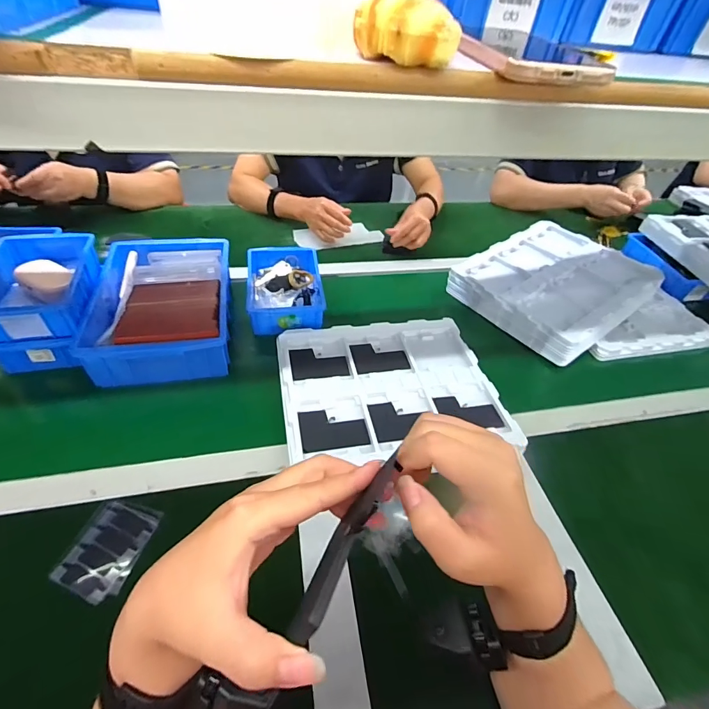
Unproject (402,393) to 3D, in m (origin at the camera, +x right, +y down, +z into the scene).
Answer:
(0.072, 0.060, 0.596)

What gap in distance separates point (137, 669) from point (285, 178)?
3.848 ft

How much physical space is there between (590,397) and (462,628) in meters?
0.666

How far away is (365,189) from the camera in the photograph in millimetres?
1161

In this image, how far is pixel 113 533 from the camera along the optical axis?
44.4 centimetres

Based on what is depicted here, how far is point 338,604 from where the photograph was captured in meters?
0.412

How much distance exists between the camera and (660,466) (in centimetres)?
56.4

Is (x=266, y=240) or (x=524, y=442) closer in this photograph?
(x=524, y=442)

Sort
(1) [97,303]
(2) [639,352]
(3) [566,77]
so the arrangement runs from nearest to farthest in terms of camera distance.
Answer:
1. (3) [566,77]
2. (1) [97,303]
3. (2) [639,352]

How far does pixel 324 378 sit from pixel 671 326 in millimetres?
730

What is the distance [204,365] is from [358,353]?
0.241m

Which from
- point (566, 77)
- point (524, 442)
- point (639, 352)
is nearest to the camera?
point (566, 77)

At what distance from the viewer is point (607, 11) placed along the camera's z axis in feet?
1.339

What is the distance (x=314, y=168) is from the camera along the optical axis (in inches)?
43.44

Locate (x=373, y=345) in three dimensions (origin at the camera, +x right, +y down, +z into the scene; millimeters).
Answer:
(32, -15, 674)

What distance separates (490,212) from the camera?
3.707 feet

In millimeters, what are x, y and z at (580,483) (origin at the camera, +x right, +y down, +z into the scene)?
(306, 175, 532)

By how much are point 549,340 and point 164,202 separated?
0.961 meters

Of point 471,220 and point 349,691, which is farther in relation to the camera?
point 471,220

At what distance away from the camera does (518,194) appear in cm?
110.4

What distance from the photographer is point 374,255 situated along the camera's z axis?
3.121ft

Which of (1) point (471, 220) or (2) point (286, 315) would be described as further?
(1) point (471, 220)

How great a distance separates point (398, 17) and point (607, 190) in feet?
3.428
